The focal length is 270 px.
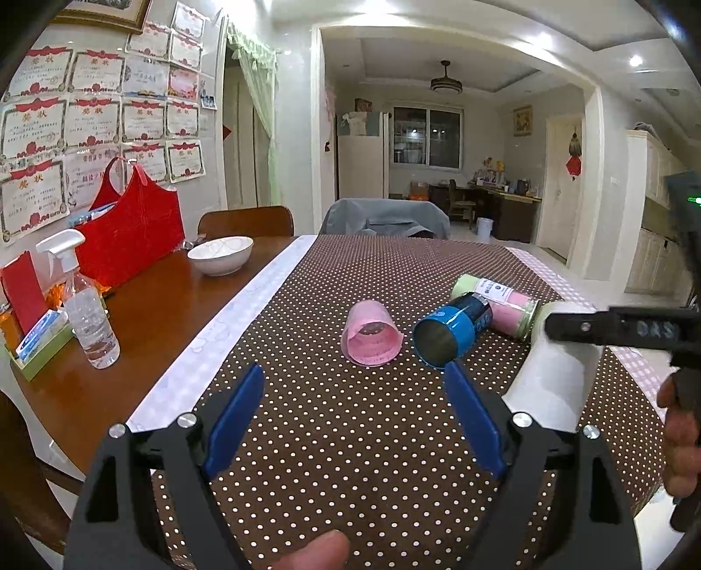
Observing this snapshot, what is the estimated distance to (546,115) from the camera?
99.52 inches

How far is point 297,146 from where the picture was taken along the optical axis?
2102mm

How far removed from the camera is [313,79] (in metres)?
1.84

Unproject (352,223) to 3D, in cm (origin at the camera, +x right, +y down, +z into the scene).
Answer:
(-0.1, -27.5, 103.6)

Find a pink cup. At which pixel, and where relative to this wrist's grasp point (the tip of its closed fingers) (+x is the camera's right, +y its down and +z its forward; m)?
(370, 336), offset (0.022, 0.016, 0.192)

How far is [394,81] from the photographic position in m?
3.66

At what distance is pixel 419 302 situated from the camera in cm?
45.8

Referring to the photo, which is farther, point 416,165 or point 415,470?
point 416,165

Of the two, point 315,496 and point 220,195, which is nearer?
point 315,496

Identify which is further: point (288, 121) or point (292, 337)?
point (288, 121)

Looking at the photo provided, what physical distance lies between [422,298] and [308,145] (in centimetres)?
216.2

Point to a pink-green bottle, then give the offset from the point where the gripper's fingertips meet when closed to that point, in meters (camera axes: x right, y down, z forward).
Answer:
[500,298], offset (0.211, -0.027, 0.215)

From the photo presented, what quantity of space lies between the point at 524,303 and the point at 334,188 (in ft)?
11.83

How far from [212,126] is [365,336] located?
1.52 m

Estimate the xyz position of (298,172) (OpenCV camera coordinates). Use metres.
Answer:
(-0.486, -1.080, 2.208)

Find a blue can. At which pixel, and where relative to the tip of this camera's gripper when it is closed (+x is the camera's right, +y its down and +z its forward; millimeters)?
(451, 333), offset (108, 9, 146)

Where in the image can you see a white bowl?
(220, 254)

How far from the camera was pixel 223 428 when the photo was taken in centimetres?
7.2

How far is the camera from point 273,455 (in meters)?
0.20

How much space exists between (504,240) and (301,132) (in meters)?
3.15

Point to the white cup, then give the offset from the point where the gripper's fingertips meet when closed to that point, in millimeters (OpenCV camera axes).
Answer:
[554, 377], offset (132, 20, 3)

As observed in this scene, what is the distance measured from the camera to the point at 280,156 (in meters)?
2.12
